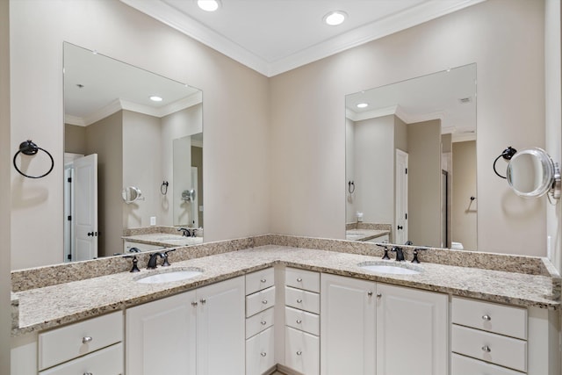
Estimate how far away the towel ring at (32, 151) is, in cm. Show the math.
Edge pixels: (17, 150), (51, 172)
Physical size ~ 21.4 cm
Size in pixels = sqrt((51 - 17)**2 + (172 - 150)**2) = 40 px
Focal length ~ 290 px
Depth = focal length * physical size / size in pixels = 290 * 21.4 / 40 = 155.2 cm
